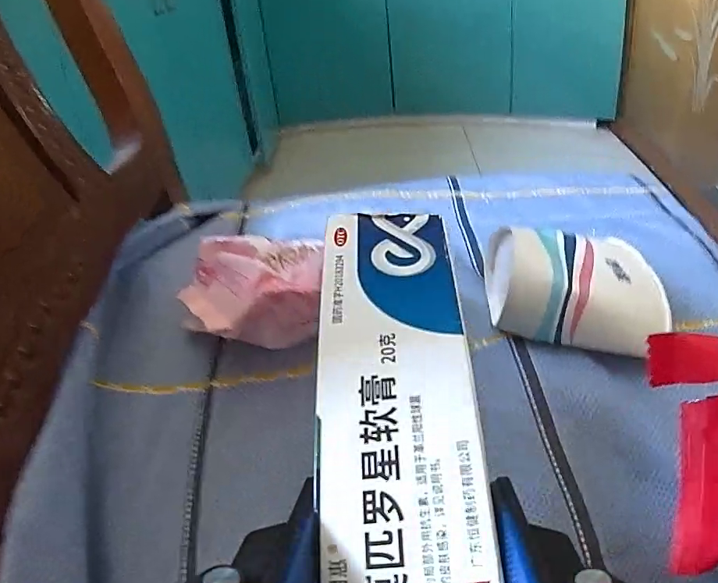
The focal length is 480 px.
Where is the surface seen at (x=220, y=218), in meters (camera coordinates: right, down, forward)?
(-0.107, -0.059, 0.360)

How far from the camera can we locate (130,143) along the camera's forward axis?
0.304 metres

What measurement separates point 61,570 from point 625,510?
0.223m

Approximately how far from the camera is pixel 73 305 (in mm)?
207

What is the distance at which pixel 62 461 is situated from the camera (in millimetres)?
160

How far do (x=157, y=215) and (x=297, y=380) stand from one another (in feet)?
0.585

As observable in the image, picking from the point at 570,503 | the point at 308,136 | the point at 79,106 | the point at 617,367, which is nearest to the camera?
the point at 570,503

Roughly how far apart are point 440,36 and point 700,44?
84.0 cm

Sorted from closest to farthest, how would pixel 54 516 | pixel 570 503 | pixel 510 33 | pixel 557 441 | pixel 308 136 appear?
pixel 54 516 < pixel 570 503 < pixel 557 441 < pixel 510 33 < pixel 308 136

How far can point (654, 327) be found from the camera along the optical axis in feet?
0.654

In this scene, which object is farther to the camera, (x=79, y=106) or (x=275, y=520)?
(x=79, y=106)

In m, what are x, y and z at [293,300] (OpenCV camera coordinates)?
(-0.030, 0.004, 0.220)

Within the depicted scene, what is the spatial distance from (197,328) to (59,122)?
0.484 ft

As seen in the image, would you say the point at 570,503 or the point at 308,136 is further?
the point at 308,136

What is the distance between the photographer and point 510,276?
21.1 cm

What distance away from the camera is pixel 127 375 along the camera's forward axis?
25.2cm

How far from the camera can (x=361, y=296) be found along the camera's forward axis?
14.1 centimetres

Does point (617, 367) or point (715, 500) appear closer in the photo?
point (715, 500)

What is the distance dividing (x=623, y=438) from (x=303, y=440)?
146 millimetres

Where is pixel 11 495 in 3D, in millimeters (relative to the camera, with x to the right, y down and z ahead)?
(-134, 68, 134)

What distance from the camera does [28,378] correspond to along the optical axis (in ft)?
0.543

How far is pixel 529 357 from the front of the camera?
0.222 meters

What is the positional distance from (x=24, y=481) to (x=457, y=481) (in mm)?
161
